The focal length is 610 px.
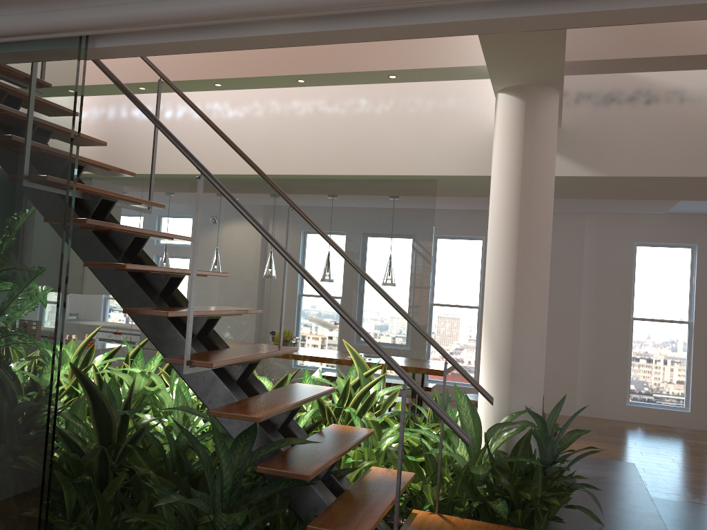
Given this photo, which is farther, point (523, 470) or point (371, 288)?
point (371, 288)

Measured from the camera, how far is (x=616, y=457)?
237 inches

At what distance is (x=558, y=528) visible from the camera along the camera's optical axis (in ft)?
9.85

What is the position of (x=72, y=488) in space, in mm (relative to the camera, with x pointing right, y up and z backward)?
(-1090, -865, -2372)

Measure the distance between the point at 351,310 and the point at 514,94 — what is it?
1.91 metres

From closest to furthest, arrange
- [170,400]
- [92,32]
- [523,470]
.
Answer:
[92,32]
[523,470]
[170,400]

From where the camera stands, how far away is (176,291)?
2.79 metres

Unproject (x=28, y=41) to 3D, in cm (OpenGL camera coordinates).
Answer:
(-116, 80, -219)

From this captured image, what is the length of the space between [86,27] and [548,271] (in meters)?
2.34

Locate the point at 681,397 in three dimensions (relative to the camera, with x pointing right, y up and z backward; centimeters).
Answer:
(419, -170, -783)

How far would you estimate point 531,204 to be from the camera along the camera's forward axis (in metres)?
3.08

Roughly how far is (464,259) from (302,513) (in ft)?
22.4

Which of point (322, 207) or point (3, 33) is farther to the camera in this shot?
point (322, 207)

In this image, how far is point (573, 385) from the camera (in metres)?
8.05

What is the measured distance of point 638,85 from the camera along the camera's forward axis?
372 centimetres

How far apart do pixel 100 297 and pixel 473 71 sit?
11.4 ft

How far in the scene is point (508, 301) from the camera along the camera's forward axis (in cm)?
308

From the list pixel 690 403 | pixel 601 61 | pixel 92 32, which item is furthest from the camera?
pixel 690 403

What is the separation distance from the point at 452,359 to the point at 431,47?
1.73 m

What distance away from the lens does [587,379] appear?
319 inches

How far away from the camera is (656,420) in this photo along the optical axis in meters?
7.83

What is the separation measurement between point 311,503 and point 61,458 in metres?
1.12

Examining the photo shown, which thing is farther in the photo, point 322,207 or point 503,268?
point 322,207
